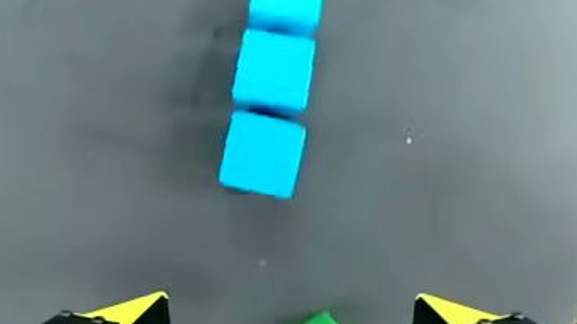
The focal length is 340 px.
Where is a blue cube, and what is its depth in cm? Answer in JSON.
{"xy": [262, 157], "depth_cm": 13.3}
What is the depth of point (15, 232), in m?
0.150
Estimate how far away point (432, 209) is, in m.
0.174
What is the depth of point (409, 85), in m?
0.168
